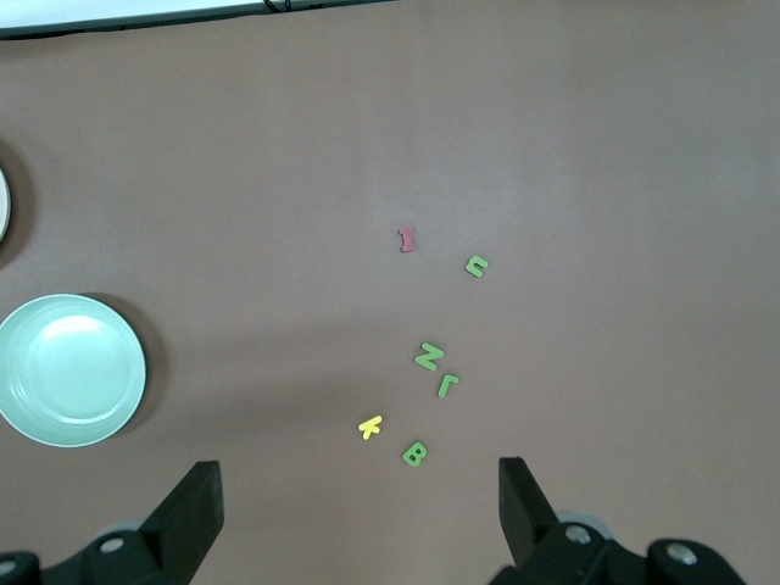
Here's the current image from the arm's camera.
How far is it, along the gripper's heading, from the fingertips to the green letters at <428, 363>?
Measured along the approach axis, the fingertips are short of the green letters at <428, 363> by 407 millimeters.
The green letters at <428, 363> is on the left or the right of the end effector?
Relative to the gripper, the green letters at <428, 363> is on the right.
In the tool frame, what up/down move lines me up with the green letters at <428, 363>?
The gripper's vertical error to the green letters at <428, 363>, expressed in its own frame, is 73 millimeters down.
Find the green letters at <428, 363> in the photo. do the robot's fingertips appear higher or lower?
The robot's fingertips are lower in the photo.
